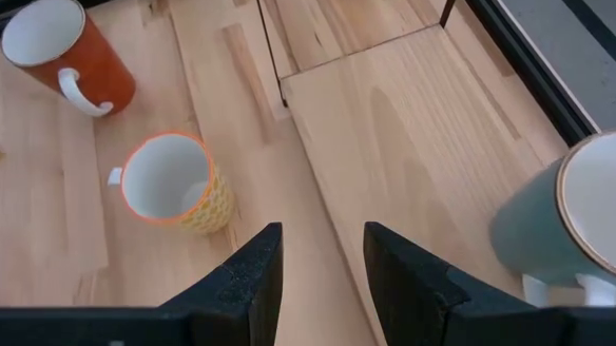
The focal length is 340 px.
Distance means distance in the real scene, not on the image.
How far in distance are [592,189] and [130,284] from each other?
1.354 ft

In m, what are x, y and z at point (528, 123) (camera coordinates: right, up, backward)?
(0.251, 0.056, -0.397)

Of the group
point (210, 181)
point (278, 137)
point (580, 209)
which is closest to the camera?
point (580, 209)

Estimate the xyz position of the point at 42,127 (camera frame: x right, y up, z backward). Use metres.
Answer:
(-0.364, 0.063, -0.452)

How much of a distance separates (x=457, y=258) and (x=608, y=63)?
158.0 cm

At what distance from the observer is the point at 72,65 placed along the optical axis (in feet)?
1.14

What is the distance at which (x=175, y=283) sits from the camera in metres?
0.36

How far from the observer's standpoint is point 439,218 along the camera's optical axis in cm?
32.0

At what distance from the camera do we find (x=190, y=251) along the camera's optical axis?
37.4 cm

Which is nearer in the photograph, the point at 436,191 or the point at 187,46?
the point at 436,191

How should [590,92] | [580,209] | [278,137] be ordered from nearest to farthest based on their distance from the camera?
[580,209], [278,137], [590,92]

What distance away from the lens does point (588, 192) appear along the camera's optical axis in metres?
0.20

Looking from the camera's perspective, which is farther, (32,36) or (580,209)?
(32,36)

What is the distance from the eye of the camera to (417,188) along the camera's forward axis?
333 mm

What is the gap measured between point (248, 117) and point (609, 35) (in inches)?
67.13

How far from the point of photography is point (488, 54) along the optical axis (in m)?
0.43

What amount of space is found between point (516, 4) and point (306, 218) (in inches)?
65.54

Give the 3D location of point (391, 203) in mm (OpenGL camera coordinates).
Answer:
(80, -29, -330)

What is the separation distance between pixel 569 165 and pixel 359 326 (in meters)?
0.23

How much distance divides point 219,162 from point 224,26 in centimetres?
21.3

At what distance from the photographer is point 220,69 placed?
18.18 inches

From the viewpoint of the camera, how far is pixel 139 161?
12.09 inches

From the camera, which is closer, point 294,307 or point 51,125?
point 294,307
